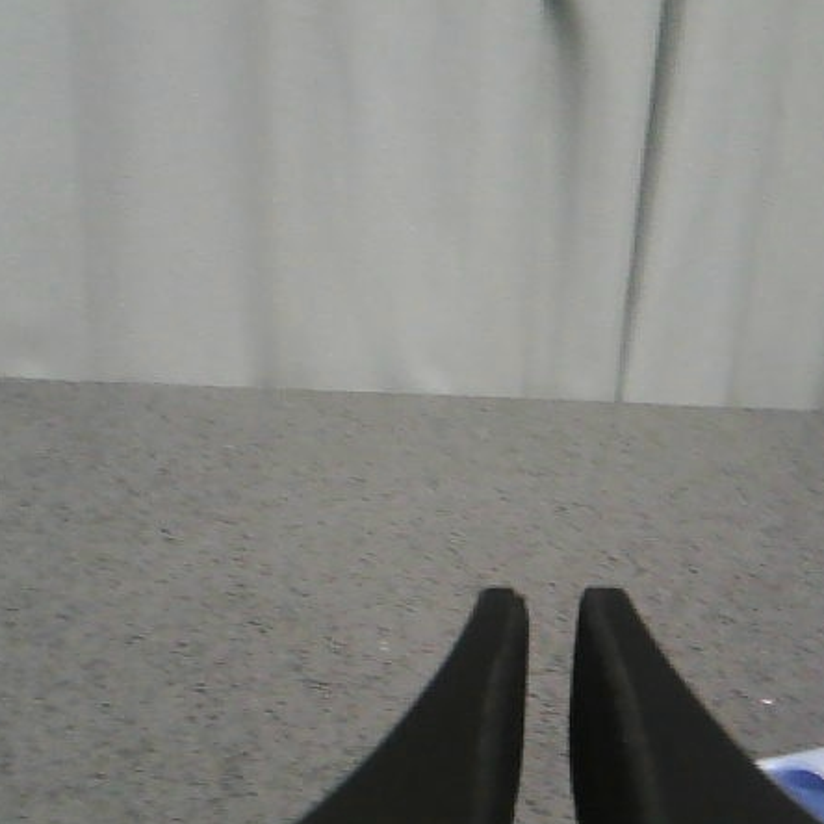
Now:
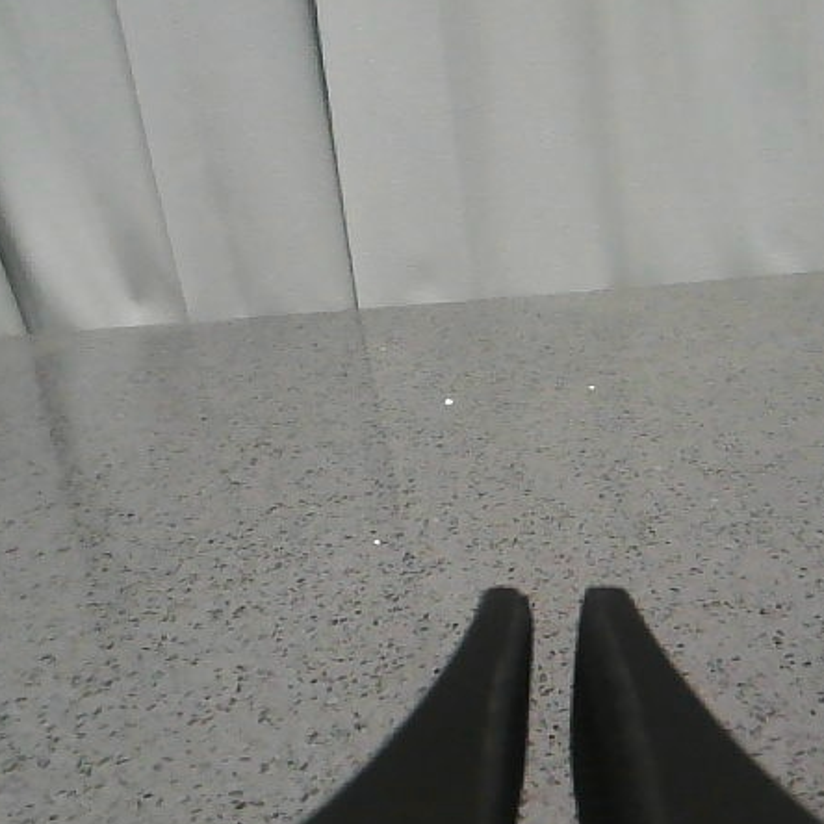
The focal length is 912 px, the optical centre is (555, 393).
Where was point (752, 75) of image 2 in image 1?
[422, 202]
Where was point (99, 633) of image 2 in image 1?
out of view
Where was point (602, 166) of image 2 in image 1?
[256, 261]
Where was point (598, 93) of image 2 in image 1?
[260, 189]
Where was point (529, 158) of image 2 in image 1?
[173, 242]
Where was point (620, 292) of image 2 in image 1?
[262, 393]
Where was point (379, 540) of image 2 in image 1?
out of view
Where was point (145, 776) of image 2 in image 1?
out of view
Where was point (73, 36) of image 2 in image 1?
out of view
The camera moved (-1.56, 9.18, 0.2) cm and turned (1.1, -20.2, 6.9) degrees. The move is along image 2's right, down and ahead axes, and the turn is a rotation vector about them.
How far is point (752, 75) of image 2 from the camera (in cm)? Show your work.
Same point in image 1: (422, 202)
Lens distortion: small
Without the rotation = (422, 202) rotated by (-1.1, 20.2, -6.9) degrees = (725, 217)
Shift in y = 217 - 75 = 142 px
Pixels from centre = 217 - 393 = -176 px
Depth = (focal length × move down - pixels from centre × move ahead) / shift = (912 × 9.18 - (-176) × 0.2) / 142 = (8372.16 - (-35.2)) / 142 = 8407.36 / 142 = 59.2 cm
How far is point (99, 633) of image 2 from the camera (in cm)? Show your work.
Same point in image 1: out of view, so can't triangulate
Depth by eye ≈ 29.9 cm
